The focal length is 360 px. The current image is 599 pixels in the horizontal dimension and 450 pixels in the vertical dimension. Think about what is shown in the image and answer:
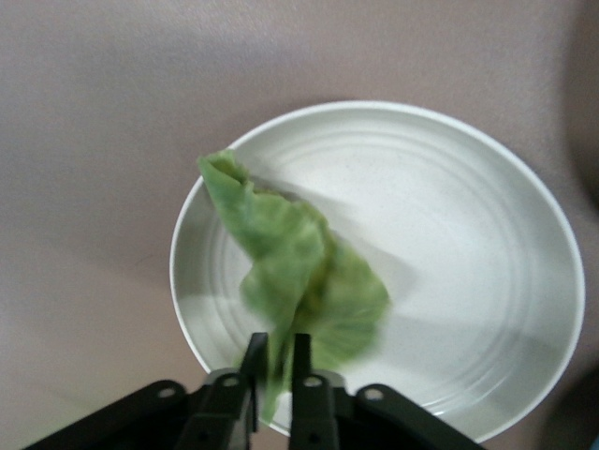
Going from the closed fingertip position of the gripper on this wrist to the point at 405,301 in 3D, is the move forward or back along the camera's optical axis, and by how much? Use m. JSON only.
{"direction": "forward", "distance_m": 0.029}

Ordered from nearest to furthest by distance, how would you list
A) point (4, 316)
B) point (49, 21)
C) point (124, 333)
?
point (49, 21), point (124, 333), point (4, 316)

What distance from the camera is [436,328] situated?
195mm

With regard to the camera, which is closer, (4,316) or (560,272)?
(560,272)

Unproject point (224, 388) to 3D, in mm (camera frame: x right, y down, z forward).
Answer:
(-25, 50, 114)

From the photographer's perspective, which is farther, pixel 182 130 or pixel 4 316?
pixel 4 316

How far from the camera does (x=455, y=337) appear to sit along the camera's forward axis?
0.634 feet

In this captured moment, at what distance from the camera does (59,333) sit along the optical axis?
10.79 inches

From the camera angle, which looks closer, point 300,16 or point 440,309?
point 300,16

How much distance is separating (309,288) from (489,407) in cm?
11.9

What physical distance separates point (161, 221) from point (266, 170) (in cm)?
8.1

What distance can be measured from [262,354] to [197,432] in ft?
0.196

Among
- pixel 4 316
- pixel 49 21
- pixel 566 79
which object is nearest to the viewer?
pixel 566 79

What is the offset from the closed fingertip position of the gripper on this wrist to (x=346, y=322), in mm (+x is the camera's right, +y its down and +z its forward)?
(32, -16, 15)

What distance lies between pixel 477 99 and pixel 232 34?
11.7 centimetres

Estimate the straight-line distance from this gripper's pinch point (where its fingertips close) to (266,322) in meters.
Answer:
0.021

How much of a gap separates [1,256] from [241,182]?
0.217 metres

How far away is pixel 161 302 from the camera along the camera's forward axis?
0.241 m

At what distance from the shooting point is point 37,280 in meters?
0.259

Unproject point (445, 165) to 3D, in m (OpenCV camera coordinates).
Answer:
(0.063, -0.028, 0.160)

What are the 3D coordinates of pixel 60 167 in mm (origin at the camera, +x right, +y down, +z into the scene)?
(-148, -38, 220)

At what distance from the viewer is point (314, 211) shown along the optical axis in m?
0.178

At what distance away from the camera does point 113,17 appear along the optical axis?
0.181 metres

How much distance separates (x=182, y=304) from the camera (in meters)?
0.203

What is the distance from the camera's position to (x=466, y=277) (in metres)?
0.181

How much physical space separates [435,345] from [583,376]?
7.9 centimetres

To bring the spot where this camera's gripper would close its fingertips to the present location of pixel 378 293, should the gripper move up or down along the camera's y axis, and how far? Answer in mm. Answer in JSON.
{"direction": "up", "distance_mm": 32}
